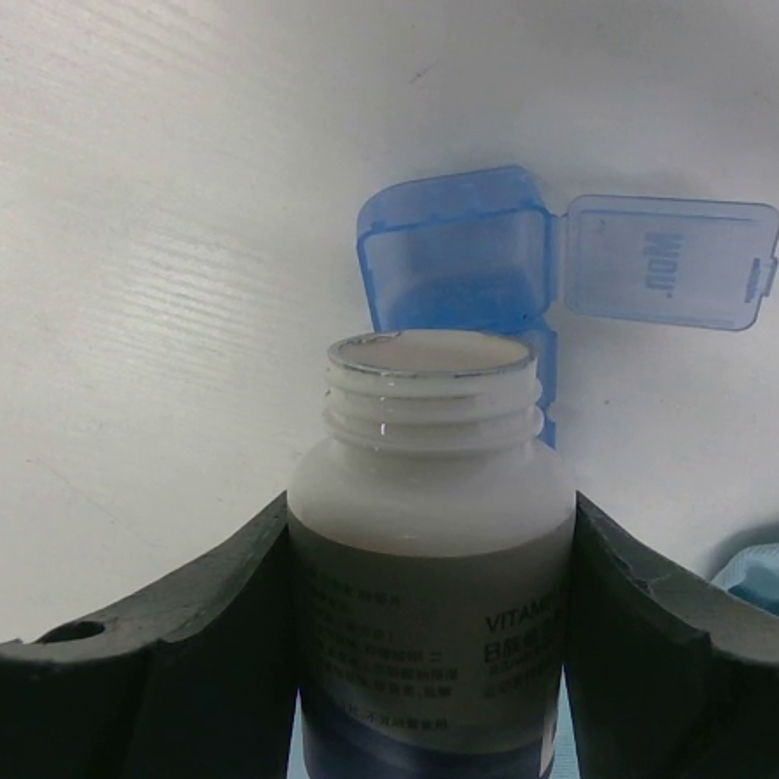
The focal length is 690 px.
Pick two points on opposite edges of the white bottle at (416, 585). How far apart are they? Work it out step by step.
Actual size ≈ 4.4 cm
Edge pixels: (294, 585), (564, 585)
Size in pixels = 564 - 294 = 270 px
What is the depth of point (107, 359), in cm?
17.0
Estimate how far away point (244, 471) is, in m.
0.203
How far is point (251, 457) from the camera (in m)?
0.199
